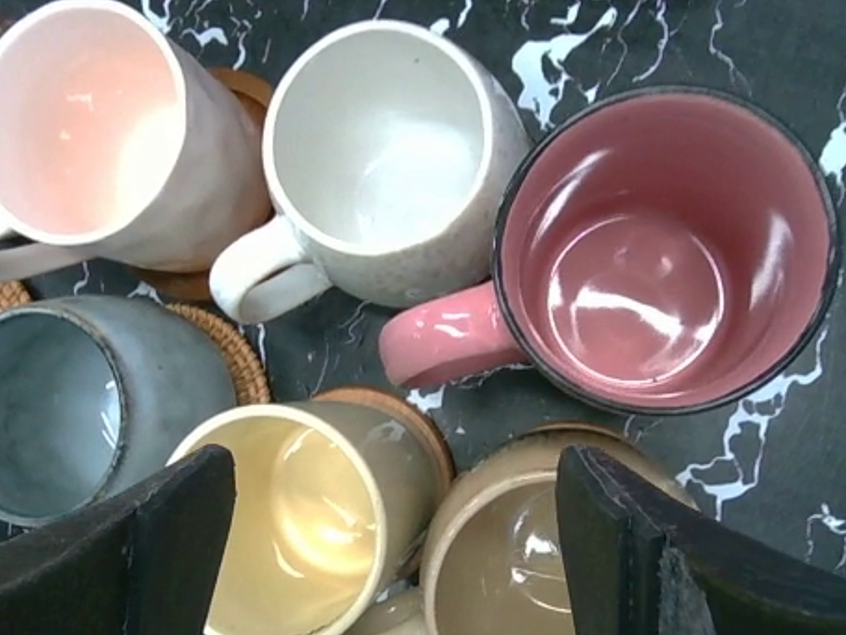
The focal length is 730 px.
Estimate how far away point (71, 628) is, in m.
0.078
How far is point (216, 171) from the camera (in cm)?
27.0
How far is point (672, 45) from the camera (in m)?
0.308
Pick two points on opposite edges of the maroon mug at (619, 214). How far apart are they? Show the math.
Actual size ≈ 8.2 cm
Edge pixels: (598, 405), (633, 92)
Size in pixels = √((633 - 598)² + (405 - 92)²) = 315 px
